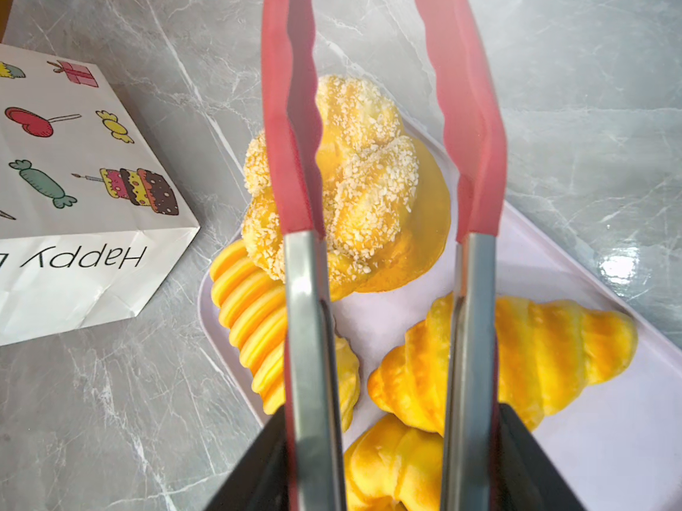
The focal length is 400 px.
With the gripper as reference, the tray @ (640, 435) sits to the right.
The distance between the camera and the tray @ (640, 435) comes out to 8.4 inches.
